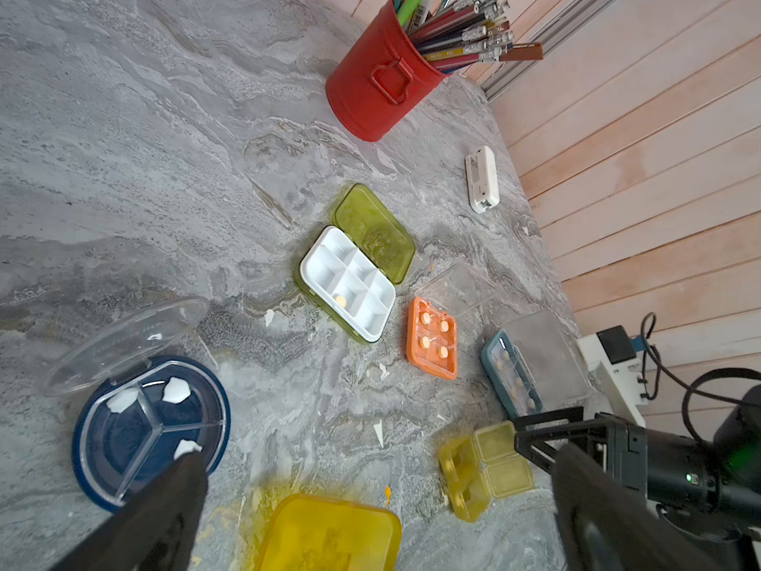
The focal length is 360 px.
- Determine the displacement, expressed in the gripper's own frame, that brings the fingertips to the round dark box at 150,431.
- Move 0.121 meters left, 0.074 meters down and 0.069 meters forward.
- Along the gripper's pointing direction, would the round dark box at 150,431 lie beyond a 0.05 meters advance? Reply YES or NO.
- YES
